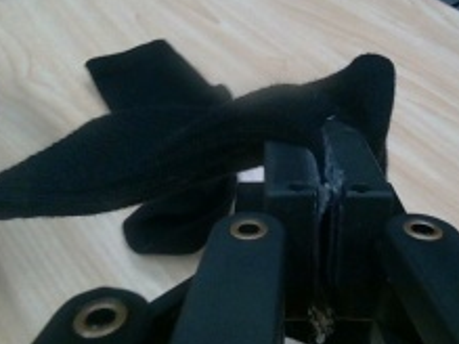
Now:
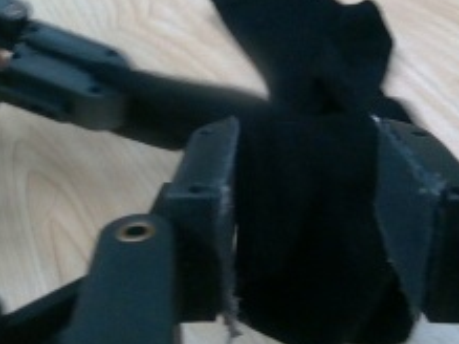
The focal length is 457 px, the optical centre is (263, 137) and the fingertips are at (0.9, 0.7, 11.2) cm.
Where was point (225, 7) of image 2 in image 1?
[100, 77]
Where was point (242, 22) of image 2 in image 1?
[115, 92]
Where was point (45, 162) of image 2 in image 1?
out of view
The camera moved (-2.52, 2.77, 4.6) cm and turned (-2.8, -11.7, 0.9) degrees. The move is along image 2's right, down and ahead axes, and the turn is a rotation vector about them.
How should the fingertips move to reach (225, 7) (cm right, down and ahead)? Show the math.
In image 1: (100, 77)
Lens distortion: small
Corrected for the turn = (100, 77) rotated by (2.8, 11.7, -0.9) degrees = (198, 59)
Disparity in y = 59 - 7 = 52 px
Pixels from centre = 59 - 137 = -78 px
Depth = (focal length · move down - pixels from centre · move ahead) / disparity = (457 · 2.77 - (-78) · 4.6) / 52 = (1265.89 - (-358.8)) / 52 = 1624.69 / 52 = 31.2 cm
Right of the camera = (x - centre x) · depth / focal length = (225 - 263) · 31.2 / 457 = -2.6 cm
Down from the camera = (y - centre y) · depth / focal length = (7 - 137) · 31.2 / 457 = -8.9 cm
From the fingertips = (right, down, depth) - fingertips = (-2.6, -8.9, 31.2) - (0.9, 0.7, 11.2) = (-3.5, -9.6, 20.0) cm
Between the fingers? no
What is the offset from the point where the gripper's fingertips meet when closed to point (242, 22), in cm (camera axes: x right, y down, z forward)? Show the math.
In image 1: (115, 92)
Lens distortion: small
Corrected for the turn = (115, 92) rotated by (2.8, 11.7, -0.9) degrees = (212, 73)
Disparity in y = 73 - 22 = 51 px
Pixels from centre = 73 - 137 = -64 px
Depth = (focal length · move down - pixels from centre · move ahead) / disparity = (457 · 2.77 - (-64) · 4.6) / 51 = (1265.89 - (-294.4)) / 51 = 1560.29 / 51 = 30.6 cm
Right of the camera = (x - centre x) · depth / focal length = (242 - 263) · 30.6 / 457 = -1.4 cm
Down from the camera = (y - centre y) · depth / focal length = (22 - 137) · 30.6 / 457 = -7.7 cm
From the fingertips = (right, down, depth) - fingertips = (-1.4, -7.7, 30.6) - (0.9, 0.7, 11.2) = (-2.3, -8.4, 19.4) cm
Between the fingers? no
